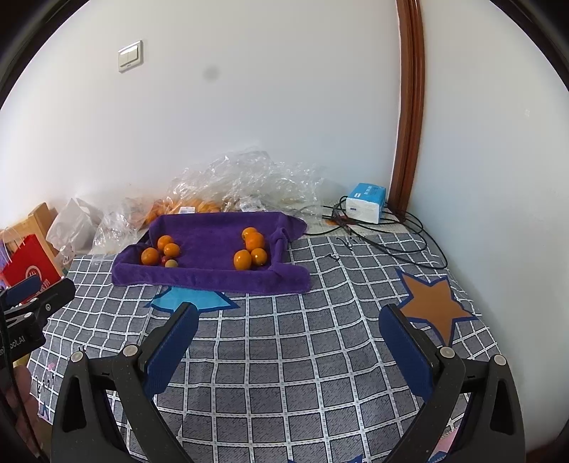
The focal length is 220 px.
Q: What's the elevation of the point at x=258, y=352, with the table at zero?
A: Its height is 0.000 m.
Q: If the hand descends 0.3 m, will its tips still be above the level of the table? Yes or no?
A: No
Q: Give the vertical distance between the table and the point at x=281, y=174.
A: Its height is 0.095 m.
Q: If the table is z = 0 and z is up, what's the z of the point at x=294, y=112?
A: Its height is 0.256 m.
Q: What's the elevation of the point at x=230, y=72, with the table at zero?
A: It's 0.386 m up.
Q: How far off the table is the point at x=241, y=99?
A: It's 0.303 m up.
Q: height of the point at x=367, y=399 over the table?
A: It's 0.000 m up.
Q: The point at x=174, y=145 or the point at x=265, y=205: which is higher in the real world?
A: It's the point at x=174, y=145.
